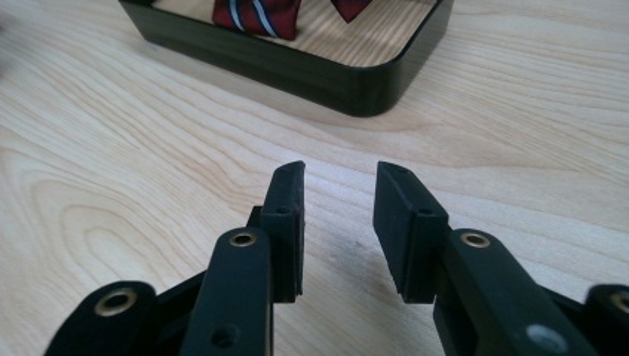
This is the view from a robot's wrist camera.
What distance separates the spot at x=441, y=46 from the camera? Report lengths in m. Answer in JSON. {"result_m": 0.179}
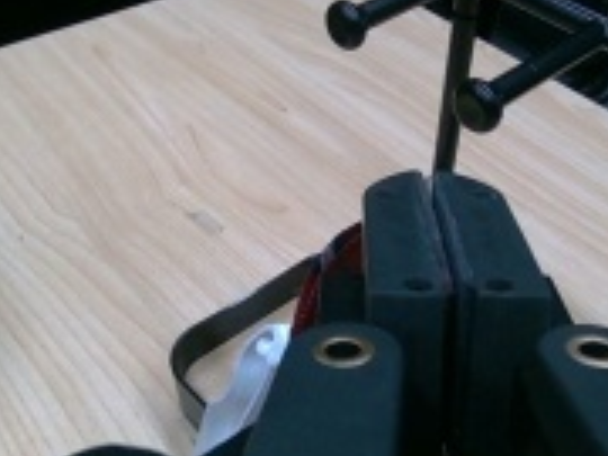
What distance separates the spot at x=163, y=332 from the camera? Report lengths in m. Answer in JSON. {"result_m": 0.348}
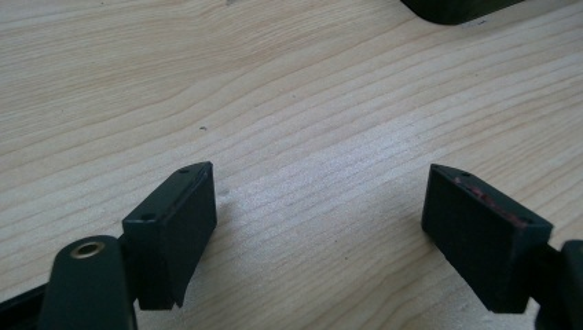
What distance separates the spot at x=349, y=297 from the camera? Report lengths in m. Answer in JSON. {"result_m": 0.097}
